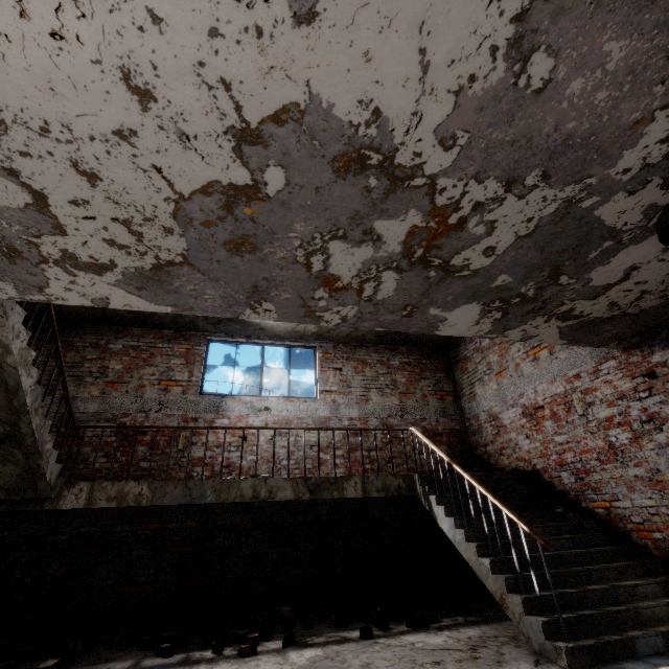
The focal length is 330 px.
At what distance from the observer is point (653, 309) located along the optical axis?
3.93 meters

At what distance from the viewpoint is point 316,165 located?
2.11 metres

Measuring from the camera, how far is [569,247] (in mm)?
2895

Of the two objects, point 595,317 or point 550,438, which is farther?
point 550,438

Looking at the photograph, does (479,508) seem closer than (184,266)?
No

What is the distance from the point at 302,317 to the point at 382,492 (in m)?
3.49

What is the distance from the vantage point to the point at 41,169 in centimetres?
206

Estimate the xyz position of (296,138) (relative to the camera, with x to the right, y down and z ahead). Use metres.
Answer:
(-0.22, -1.15, 1.96)

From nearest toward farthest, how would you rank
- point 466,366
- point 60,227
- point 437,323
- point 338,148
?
1. point 338,148
2. point 60,227
3. point 437,323
4. point 466,366

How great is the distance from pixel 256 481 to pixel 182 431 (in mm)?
2423

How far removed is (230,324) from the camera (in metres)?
7.50

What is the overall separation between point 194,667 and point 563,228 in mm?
5253

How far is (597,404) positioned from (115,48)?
669 centimetres

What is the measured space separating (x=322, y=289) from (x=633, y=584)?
4748 mm

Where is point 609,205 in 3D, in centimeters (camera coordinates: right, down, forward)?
(206, -97, 250)

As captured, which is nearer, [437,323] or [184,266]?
[184,266]

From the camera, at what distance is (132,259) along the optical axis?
110 inches

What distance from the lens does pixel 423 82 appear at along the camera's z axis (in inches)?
68.0

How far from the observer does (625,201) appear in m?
2.48

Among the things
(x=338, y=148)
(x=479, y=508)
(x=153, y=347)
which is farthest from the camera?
(x=153, y=347)

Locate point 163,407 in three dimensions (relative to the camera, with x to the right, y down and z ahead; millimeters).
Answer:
(-3477, 1478, 6805)

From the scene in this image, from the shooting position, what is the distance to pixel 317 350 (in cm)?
829

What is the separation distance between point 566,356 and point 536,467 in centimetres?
213
